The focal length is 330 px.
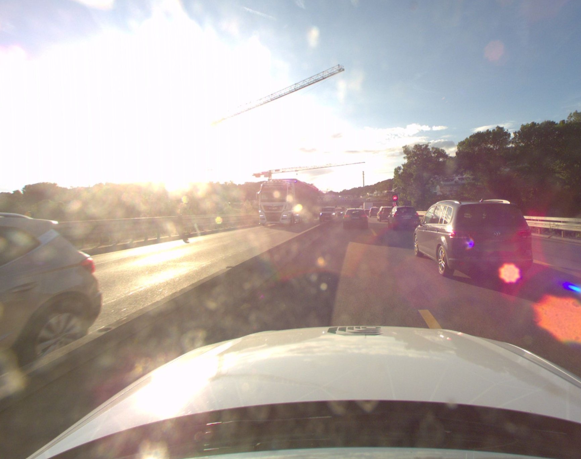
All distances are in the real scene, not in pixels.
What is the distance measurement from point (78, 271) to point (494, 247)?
5.95 m

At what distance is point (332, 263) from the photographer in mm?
8748

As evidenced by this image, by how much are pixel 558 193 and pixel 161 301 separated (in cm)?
8753

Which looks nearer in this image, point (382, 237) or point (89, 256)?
point (89, 256)

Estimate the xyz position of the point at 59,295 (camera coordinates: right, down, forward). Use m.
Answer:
(-2.07, 0.58, 3.55)

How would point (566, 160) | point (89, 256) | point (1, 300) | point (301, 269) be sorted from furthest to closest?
point (566, 160)
point (301, 269)
point (89, 256)
point (1, 300)

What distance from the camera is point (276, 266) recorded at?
7764 mm

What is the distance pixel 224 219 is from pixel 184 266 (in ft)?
63.5

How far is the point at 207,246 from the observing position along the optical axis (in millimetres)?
13841

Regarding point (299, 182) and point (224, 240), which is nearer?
point (224, 240)

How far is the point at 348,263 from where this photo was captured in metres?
8.51

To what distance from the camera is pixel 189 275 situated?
26.0 ft

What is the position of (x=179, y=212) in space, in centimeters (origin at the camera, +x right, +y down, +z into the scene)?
(-654, -109, 2163)

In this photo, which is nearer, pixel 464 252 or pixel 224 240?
pixel 464 252

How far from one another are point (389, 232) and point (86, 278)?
1640cm

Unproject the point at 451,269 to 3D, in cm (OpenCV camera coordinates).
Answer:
(305, 77, 579)

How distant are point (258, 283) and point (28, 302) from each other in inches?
139

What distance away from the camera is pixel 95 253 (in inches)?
160

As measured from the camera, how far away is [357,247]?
11.9 metres

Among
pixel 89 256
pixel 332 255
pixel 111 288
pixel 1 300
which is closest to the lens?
pixel 1 300

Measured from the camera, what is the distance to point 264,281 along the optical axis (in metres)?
6.70

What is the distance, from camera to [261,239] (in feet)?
52.5

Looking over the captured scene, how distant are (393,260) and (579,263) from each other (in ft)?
15.3
